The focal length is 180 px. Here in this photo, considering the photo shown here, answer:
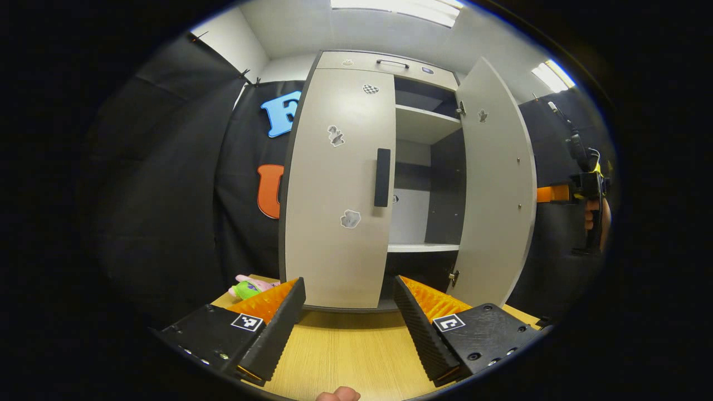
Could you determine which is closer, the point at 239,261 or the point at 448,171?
the point at 448,171

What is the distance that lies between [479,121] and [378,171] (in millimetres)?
339

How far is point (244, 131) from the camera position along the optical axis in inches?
28.48

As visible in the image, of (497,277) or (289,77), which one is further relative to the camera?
(289,77)

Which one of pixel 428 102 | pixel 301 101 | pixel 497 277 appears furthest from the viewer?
pixel 428 102

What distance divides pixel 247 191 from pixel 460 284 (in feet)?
3.124

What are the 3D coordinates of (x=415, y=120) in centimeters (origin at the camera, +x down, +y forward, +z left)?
(-28.7, 47.1, -18.6)

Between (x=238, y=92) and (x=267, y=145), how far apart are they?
45.4 cm

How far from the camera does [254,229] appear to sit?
0.744m

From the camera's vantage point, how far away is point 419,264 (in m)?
0.685

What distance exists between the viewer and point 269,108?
0.754 meters

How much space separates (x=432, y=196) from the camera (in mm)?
697

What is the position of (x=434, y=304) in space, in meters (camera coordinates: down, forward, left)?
(0.076, 0.092, -0.052)

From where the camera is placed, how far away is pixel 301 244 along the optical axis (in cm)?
38.6

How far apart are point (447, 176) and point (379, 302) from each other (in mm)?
533

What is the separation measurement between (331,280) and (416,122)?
22.35 inches

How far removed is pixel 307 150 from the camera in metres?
0.381

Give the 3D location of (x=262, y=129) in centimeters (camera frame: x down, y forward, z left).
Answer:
(-42.8, 75.3, 47.5)

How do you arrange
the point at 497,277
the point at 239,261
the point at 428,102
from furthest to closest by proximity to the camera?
the point at 239,261 → the point at 428,102 → the point at 497,277

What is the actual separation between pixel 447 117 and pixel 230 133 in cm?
96.4

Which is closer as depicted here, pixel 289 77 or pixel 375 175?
pixel 375 175

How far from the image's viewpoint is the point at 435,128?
50.6 cm

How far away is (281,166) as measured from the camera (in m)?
0.762
